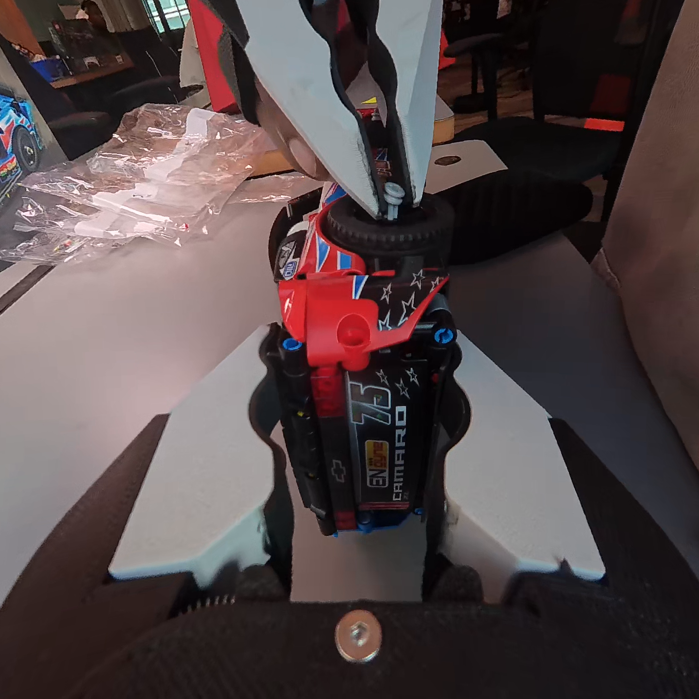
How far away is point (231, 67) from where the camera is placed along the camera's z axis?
167 mm

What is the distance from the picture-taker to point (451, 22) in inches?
144.49

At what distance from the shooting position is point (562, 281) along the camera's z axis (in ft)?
0.986

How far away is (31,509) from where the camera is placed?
0.229m

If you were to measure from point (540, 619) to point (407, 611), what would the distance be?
20 mm

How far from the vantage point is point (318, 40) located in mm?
124

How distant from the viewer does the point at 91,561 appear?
0.062m

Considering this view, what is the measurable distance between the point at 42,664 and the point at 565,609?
0.071 metres

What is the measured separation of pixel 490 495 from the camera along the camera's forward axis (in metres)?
0.071

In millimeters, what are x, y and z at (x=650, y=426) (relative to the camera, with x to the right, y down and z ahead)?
(156, 41, 195)

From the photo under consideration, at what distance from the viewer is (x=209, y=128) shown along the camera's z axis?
605 mm

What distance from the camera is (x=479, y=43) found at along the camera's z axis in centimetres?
124.0

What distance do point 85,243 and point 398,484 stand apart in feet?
1.808

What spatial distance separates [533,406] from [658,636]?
5.0 centimetres

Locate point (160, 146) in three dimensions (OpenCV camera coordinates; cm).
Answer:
(-27.2, -29.0, 59.4)

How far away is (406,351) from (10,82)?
0.712 m

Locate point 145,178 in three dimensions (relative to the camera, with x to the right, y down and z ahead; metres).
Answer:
(-0.278, -0.231, 0.561)

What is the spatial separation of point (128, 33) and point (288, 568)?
356.7 centimetres
